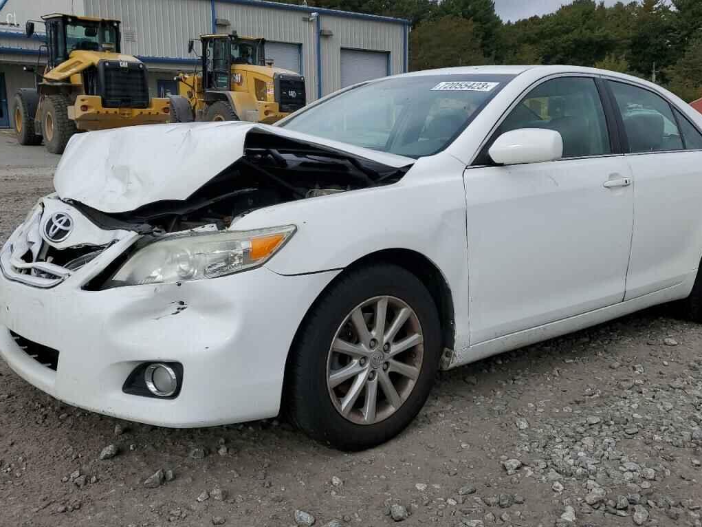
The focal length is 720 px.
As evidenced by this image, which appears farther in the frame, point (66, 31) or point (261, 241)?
point (66, 31)

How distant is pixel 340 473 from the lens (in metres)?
2.70

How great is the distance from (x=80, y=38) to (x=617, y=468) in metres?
17.1

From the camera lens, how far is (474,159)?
10.3 feet

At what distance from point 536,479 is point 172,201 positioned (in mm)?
1731

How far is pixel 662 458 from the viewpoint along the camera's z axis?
2837mm

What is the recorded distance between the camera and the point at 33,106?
1881 cm

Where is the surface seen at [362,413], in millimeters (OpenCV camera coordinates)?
(43, 582, 2810)

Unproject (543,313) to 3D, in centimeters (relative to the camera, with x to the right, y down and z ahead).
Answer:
(90, 23, 337)

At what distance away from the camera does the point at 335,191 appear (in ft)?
10.3

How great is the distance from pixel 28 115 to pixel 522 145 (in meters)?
18.4

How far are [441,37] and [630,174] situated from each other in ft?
226

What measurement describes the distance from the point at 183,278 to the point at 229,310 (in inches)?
8.5

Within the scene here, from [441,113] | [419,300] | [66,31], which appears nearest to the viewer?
[419,300]

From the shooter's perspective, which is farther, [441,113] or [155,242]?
[441,113]

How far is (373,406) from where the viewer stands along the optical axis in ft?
9.21

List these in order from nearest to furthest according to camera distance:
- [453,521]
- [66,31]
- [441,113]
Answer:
1. [453,521]
2. [441,113]
3. [66,31]

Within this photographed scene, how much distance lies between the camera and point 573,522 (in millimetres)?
2404

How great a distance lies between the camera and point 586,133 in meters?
3.72

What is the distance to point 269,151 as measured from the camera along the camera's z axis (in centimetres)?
293

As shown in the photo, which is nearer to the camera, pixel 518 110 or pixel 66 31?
pixel 518 110

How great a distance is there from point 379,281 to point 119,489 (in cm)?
120

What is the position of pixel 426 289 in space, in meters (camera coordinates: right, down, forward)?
(0.31, 0.11, 2.97)
